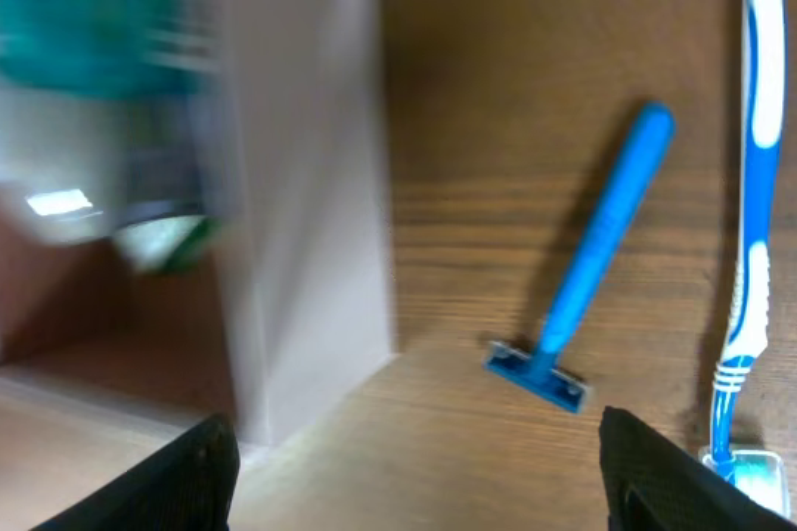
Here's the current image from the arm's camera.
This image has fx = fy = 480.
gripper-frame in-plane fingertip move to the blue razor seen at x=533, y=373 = Right: 5.0 centimetres, down: 4.8 centimetres.
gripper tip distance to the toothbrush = 15.4 centimetres.
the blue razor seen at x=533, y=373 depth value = 19.1 centimetres.
